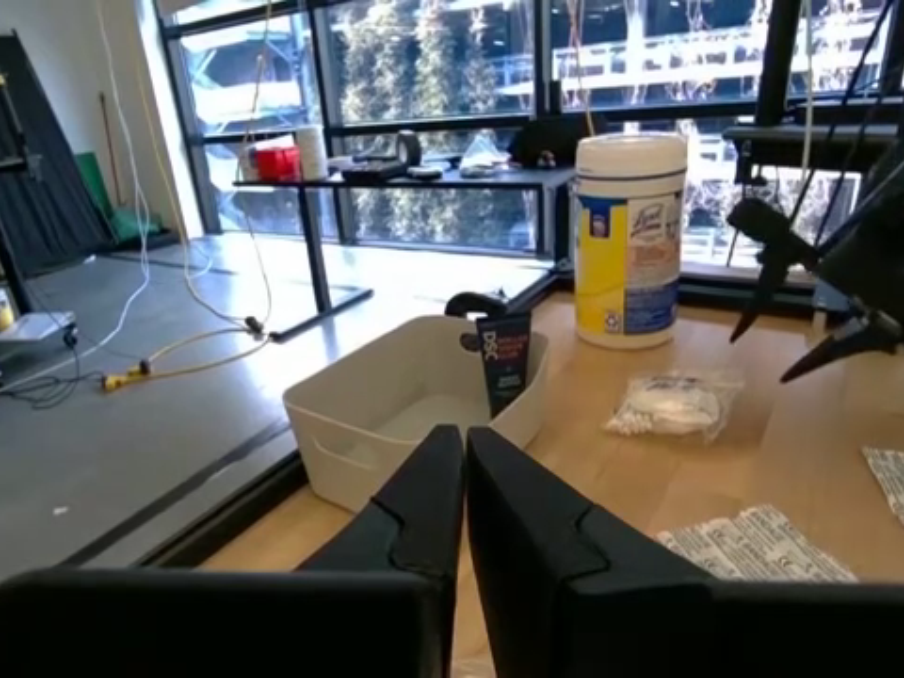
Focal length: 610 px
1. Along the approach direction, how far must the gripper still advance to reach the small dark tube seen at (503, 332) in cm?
To be level with the small dark tube seen at (503, 332), the gripper must still advance 36.7 cm.
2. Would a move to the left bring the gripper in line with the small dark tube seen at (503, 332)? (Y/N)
N
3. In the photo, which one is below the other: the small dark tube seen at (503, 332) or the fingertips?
The fingertips appear below the small dark tube seen at (503, 332) in the photo.
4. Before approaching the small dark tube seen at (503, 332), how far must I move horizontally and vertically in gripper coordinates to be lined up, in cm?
The alignment correction needed for the small dark tube seen at (503, 332) in the gripper's own frame is 6.9 cm right and 10.2 cm down.
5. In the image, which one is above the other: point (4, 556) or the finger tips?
The finger tips appear above point (4, 556) in the image.
